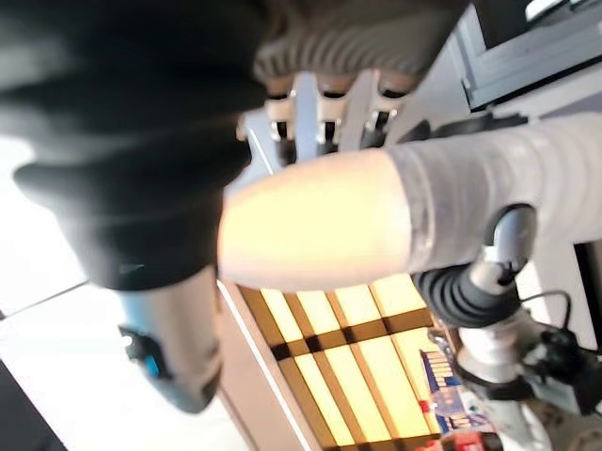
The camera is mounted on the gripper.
<question>Please report the distance between the lens and pixel 184,396. I need it in centimetres.</question>
<answer>Around 8.9 centimeters</answer>
<question>What distance separates pixel 132,245 from pixel 542,225? I need it in centimetres.</question>
<answer>Around 18.8 centimeters</answer>
<question>Which of pixel 507,278 or pixel 185,296 is the shorter distance from the camera?</question>
<answer>Pixel 185,296</answer>
